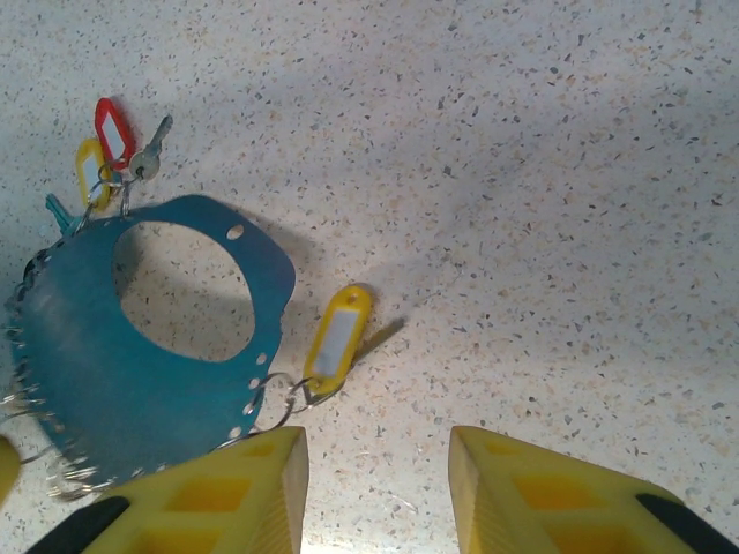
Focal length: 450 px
Between the yellow-tagged key seen at (x=337, y=341) and point (x=682, y=381), what's the distance? Answer: About 130 millimetres.
How far is the yellow-tagged key seen at (x=337, y=341) from where the picture was taken? Answer: Close to 195 millimetres.
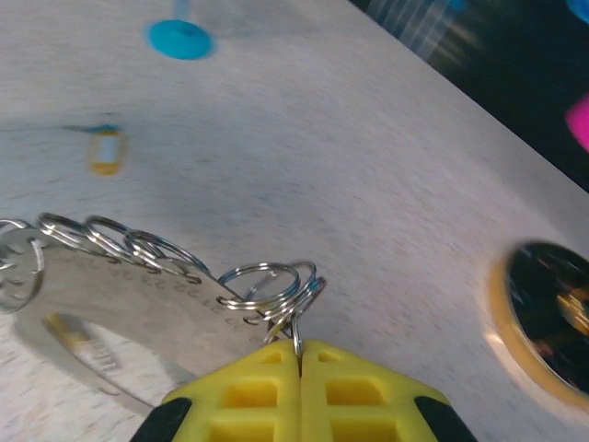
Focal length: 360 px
Between point (x=571, y=106) and point (x=20, y=162), what's the distance? Answer: About 596 millimetres.
How far is point (x=116, y=18) from where the picture was taken? Answer: Close to 404 millimetres.
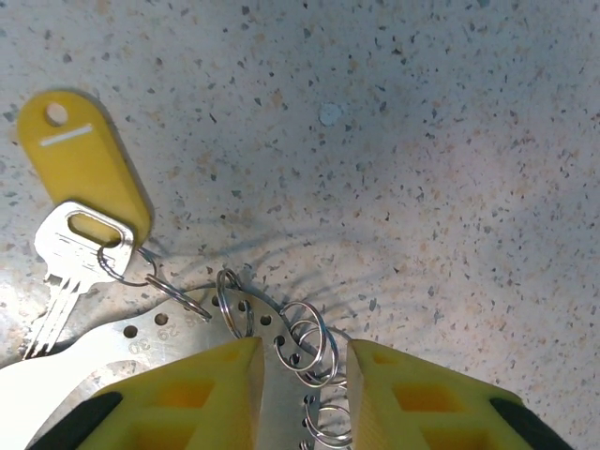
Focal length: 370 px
Between the yellow-tagged key seen at (x=85, y=159) and point (x=301, y=270), what's the distance? Answer: About 75 millimetres.
How far is point (x=102, y=394) from where the picture was taken? Answer: Close to 65 millimetres.
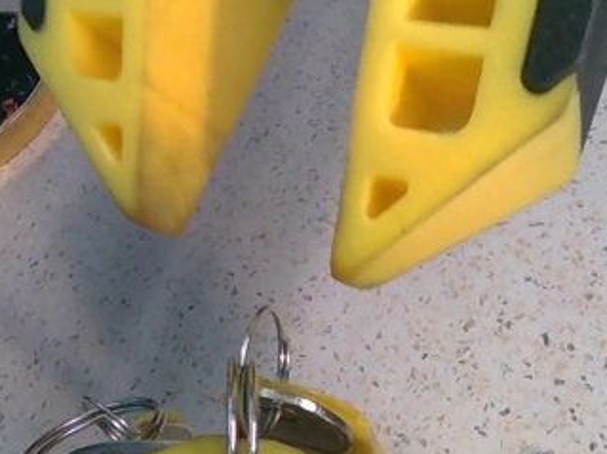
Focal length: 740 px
Between point (x=440, y=451) and point (x=537, y=396), what's the distance? Answer: About 41 millimetres.
How far is point (x=440, y=451) from where the picture was taken? Answer: Close to 274 millimetres.
